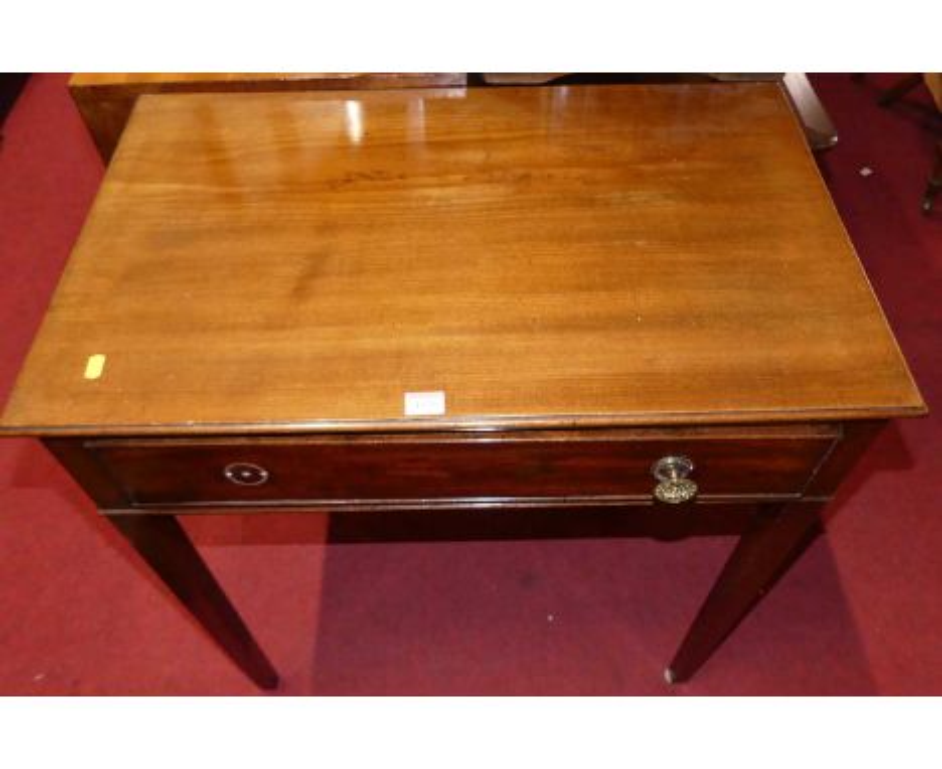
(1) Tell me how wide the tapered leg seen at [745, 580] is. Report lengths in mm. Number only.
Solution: 50
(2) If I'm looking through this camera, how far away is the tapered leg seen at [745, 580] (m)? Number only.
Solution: 1.267
